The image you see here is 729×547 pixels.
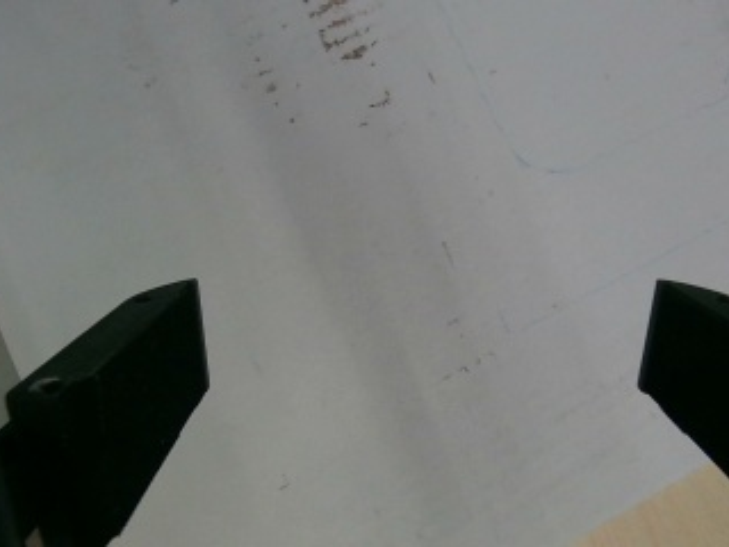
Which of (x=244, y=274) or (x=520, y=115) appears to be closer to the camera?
(x=244, y=274)

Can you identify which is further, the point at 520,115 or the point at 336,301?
the point at 520,115

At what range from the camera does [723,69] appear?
31.6 centimetres

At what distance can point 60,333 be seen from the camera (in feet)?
0.87

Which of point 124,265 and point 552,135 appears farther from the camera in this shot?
point 552,135

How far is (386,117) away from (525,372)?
170 millimetres

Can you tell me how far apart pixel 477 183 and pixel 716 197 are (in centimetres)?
15.7

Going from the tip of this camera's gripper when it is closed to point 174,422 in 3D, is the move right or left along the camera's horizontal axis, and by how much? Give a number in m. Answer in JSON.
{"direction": "left", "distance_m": 0.044}

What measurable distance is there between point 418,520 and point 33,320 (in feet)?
0.77

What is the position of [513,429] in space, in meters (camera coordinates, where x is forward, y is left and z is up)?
(0.281, -0.086, -0.089)

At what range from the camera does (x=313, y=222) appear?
0.929ft

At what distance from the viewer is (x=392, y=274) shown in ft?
0.93

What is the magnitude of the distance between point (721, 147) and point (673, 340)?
0.971 feet

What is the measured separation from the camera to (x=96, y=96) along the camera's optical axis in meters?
0.28

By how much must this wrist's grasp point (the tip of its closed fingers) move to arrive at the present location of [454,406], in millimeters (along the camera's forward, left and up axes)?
(167, -39, -69)

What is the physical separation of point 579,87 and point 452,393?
205 millimetres

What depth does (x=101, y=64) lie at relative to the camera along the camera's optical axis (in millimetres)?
281

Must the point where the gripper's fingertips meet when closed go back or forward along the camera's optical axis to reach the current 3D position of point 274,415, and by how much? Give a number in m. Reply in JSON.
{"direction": "forward", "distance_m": 0.159}

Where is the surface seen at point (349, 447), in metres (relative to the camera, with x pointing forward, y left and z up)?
(0.273, 0.008, -0.096)

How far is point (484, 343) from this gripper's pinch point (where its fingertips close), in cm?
18.5

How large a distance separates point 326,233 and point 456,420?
0.13m

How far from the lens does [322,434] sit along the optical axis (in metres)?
0.27

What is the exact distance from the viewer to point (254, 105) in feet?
0.94

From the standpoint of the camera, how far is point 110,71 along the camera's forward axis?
0.923ft

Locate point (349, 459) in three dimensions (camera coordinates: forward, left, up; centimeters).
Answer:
(27.2, 0.8, -10.2)
